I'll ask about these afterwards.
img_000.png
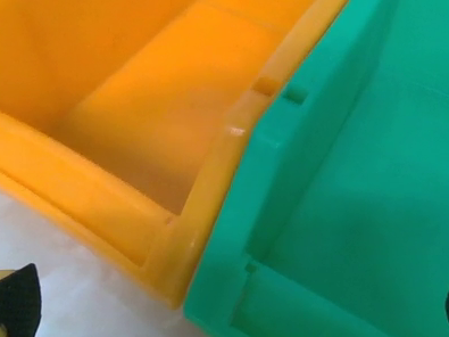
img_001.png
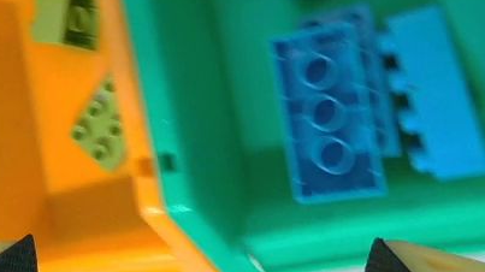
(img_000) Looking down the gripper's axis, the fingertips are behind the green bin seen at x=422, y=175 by 109mm.
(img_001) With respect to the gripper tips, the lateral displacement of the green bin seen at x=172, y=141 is 8mm left.
